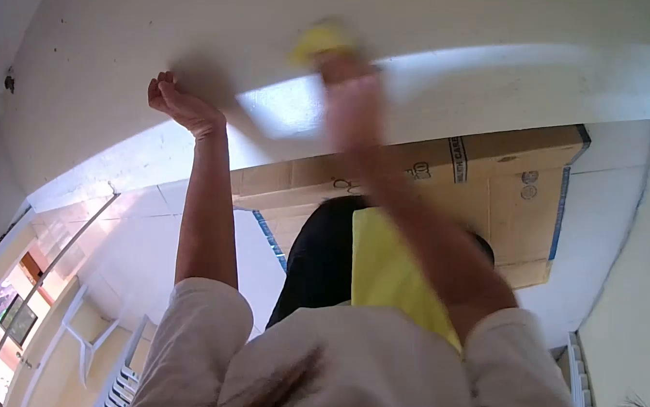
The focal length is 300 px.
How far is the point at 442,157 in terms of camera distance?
0.41m

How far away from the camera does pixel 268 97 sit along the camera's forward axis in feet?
1.28

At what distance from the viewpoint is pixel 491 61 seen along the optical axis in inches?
11.32

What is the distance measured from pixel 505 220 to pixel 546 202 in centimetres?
9.0

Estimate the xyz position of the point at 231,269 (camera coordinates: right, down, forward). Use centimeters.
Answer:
(-12.1, 8.5, 36.3)

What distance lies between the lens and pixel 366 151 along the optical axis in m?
0.37

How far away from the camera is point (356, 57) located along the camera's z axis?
0.32 m

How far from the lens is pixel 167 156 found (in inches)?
20.43

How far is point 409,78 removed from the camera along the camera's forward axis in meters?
0.32

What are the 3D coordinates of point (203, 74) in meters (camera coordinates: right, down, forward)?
(-0.195, -0.195, 0.408)

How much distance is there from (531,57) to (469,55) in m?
0.08

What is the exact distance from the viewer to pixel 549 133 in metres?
0.33

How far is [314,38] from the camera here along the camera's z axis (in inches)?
12.54

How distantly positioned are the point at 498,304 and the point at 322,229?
0.34m

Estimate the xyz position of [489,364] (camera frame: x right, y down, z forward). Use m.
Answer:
(0.127, 0.134, 0.189)
